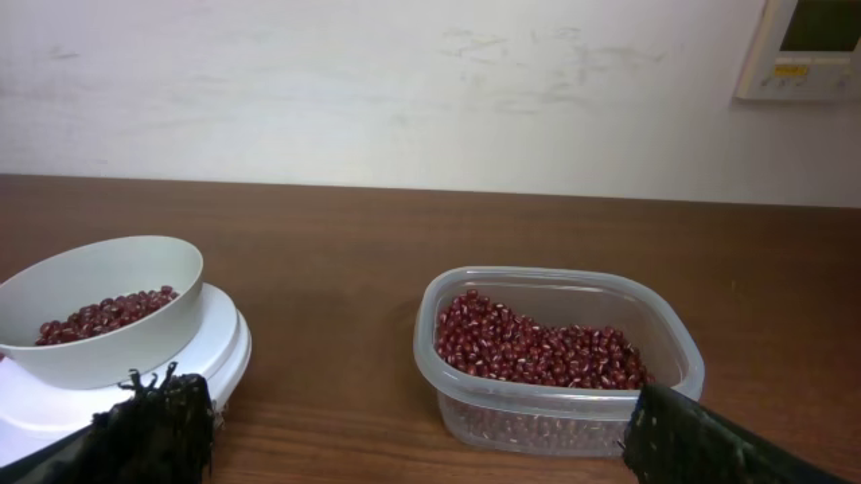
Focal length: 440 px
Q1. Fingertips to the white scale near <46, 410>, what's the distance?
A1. That's about 28 cm.

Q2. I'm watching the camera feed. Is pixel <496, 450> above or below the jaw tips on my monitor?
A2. In the picture, pixel <496, 450> is below the jaw tips.

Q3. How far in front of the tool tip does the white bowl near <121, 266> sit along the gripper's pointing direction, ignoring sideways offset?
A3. Roughly 21 cm.

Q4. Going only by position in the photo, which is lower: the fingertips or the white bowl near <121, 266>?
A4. In the photo, the fingertips appear lower than the white bowl near <121, 266>.

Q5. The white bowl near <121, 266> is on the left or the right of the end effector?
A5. Left, judging by the image.

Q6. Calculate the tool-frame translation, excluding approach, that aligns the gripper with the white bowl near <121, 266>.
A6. Go 23 cm left and 8 cm down.

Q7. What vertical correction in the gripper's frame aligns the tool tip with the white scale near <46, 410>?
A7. It's 12 cm down in the gripper's frame.

